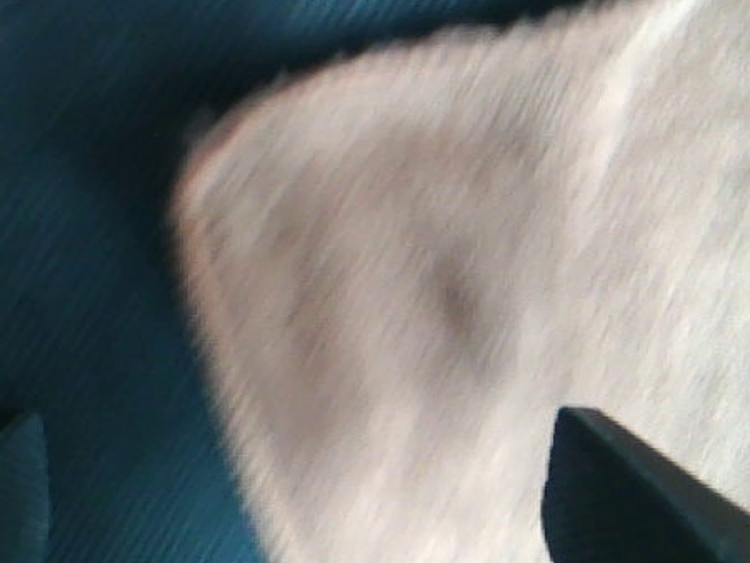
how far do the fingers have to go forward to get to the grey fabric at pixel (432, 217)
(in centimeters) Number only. 2.2
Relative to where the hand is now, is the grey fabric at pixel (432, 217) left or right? right
